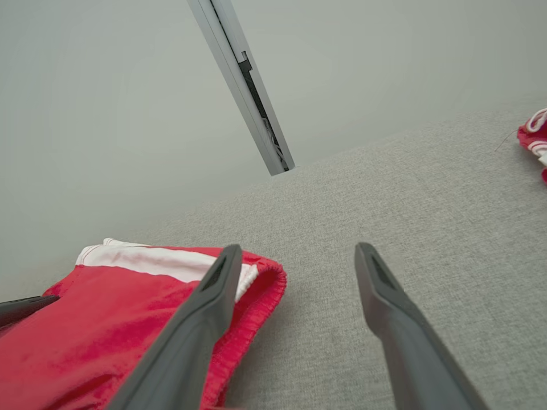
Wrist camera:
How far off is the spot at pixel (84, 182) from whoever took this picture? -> 632mm
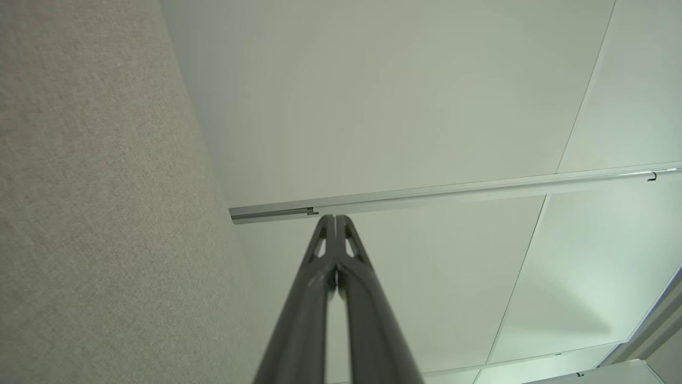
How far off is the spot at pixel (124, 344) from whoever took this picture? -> 169mm
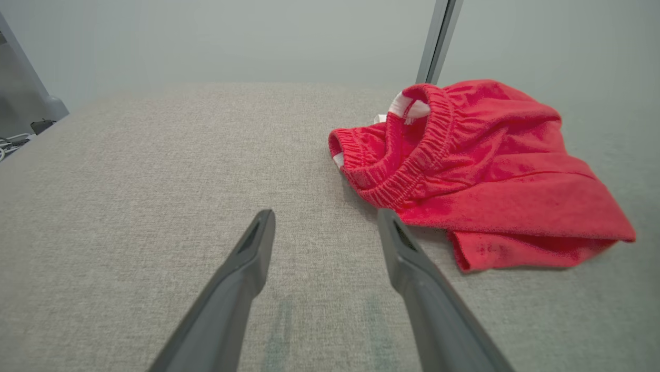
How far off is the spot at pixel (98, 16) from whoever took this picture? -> 465mm
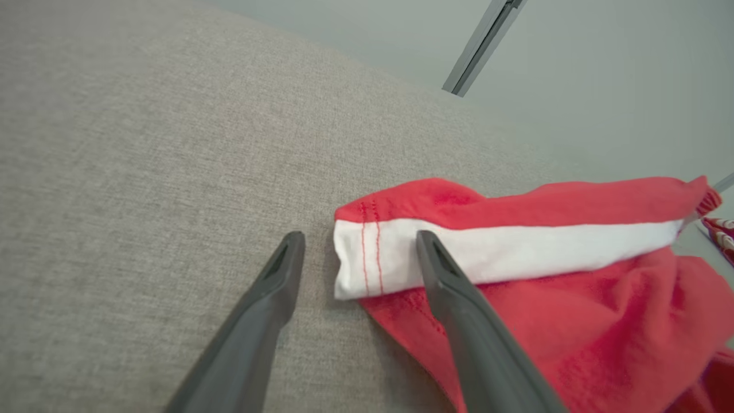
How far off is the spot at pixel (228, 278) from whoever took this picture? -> 105mm
